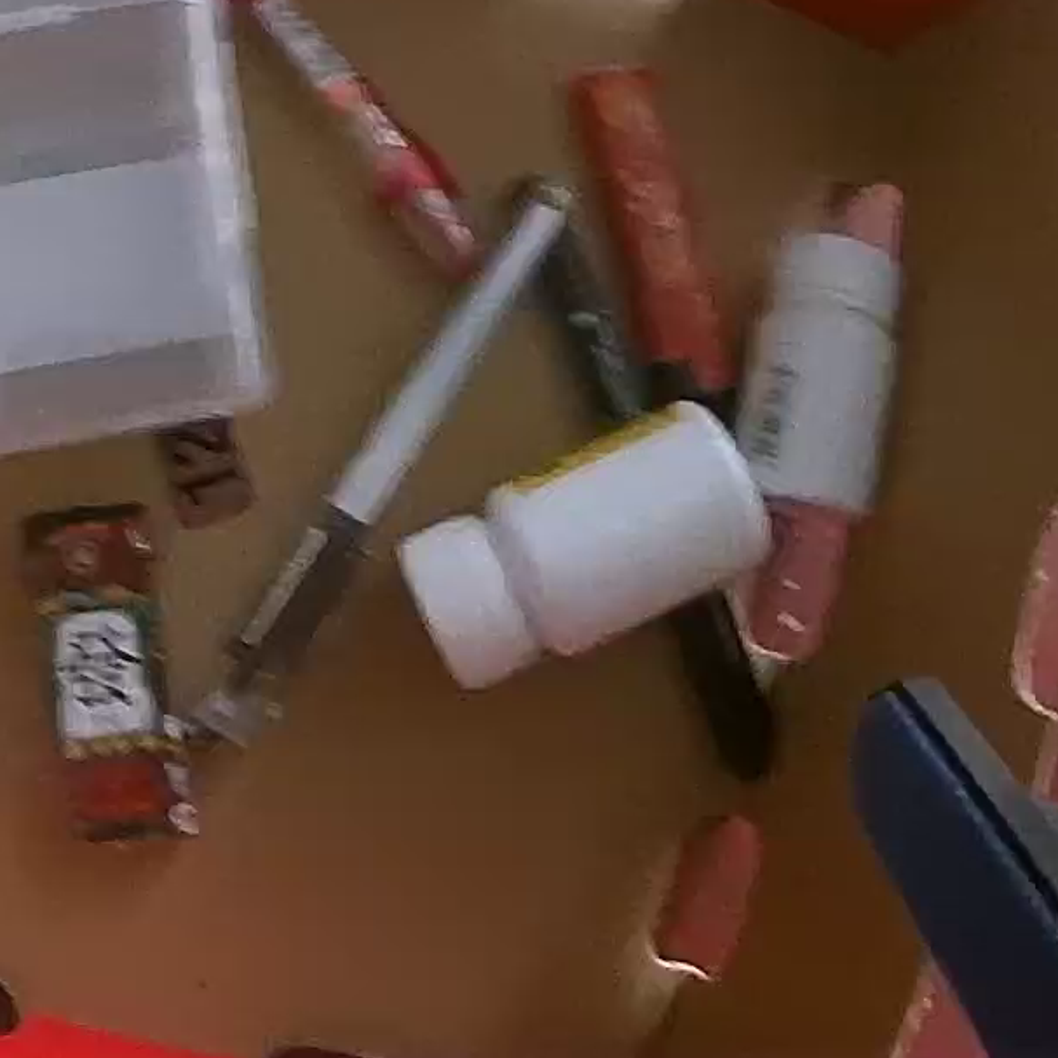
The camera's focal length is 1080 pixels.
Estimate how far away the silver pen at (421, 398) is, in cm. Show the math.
Physical size ~ 12.7 cm
Edges: (215, 735), (554, 184)
Size in pixels = sqrt((554 - 215)**2 + (735 - 184)**2) = 647 px
Depth = focal length * physical size / size in pixels = 1080 * 12.7 / 647 = 21.2 cm
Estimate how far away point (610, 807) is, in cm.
21.2
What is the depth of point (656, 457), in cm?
18.0
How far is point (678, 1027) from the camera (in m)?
0.205
